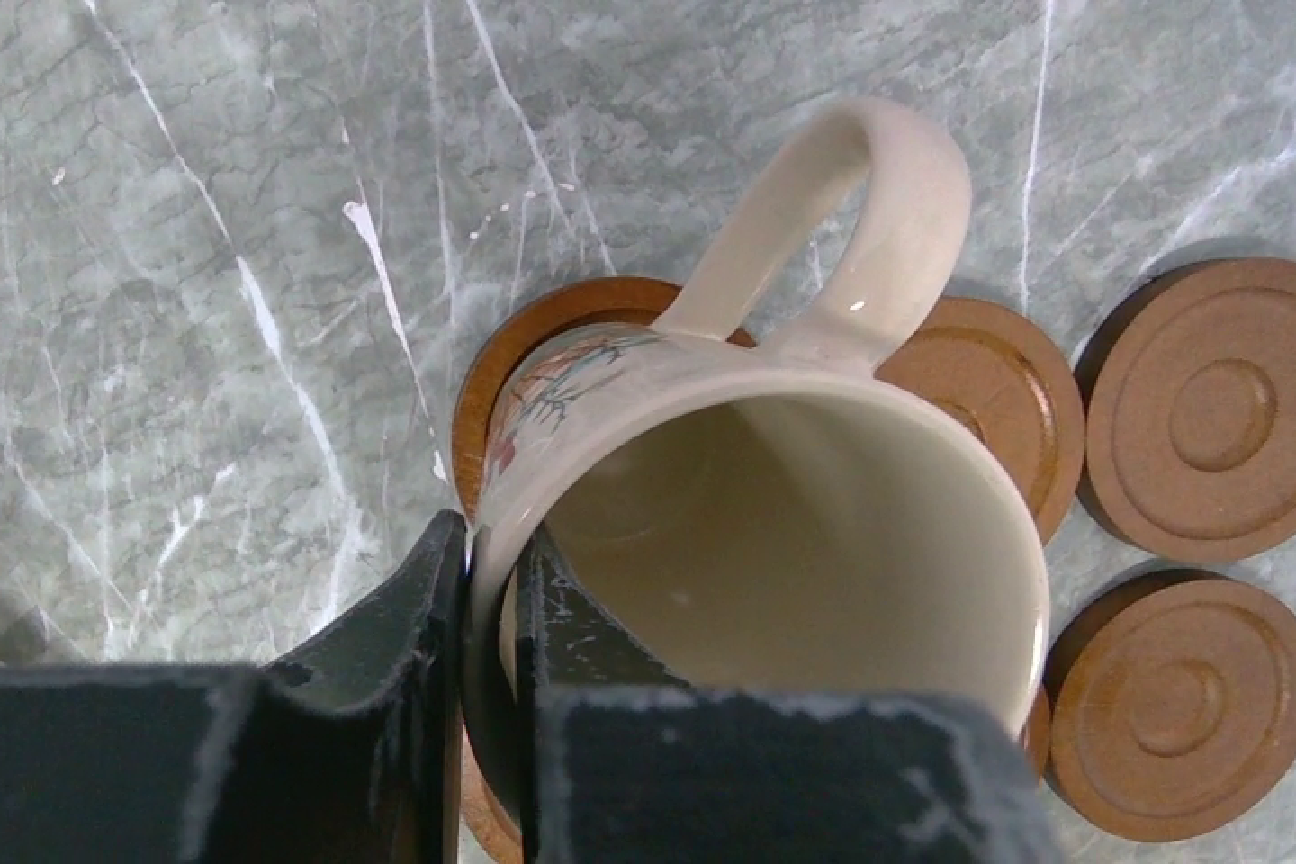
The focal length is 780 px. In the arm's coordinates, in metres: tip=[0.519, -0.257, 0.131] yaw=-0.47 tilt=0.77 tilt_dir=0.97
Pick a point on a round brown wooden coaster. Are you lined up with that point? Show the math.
Round brown wooden coaster: pixel (1172, 661)
Spot straight below the gripper: (474, 452)
Offset right in the picture ≈ 0.265 m
Offset up in the picture ≈ -0.083 m
Picture right, in the arm's axes = (cos(yaw), sin(yaw)) = (cos(-0.47), sin(-0.47)) = (0.892, -0.453)
Picture up, in the arm's axes = (-sin(yaw), cos(yaw)) = (0.453, 0.892)
Move = offset right · picture right + offset up · picture up = 0.265 · (0.892, -0.453) + (-0.083) · (0.453, 0.892) = (0.199, -0.194) m
Goal = tip + move = (0.519, -0.257) + (0.199, -0.194) = (0.718, -0.451) m
Distance to move = √(0.199² + (-0.194)²) = 0.278 m
Lined up (within 0.02 m)? 0.278 ≥ 0.02, so no
